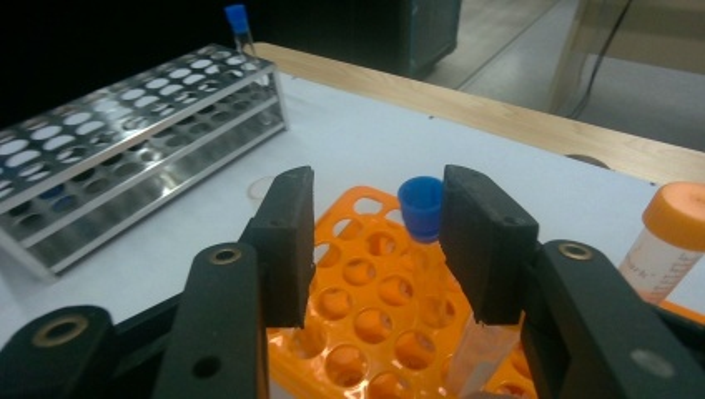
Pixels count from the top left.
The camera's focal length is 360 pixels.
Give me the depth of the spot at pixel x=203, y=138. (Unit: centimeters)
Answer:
Roughly 31 cm.
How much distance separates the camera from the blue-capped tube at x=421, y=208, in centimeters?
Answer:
I'd estimate 10 cm.
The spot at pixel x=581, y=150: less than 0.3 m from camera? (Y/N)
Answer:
N
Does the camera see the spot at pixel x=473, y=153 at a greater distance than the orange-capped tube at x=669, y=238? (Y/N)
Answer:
Y
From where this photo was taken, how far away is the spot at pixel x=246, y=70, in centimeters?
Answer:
It's about 33 cm away.
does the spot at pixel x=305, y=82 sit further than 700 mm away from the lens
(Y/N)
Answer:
N
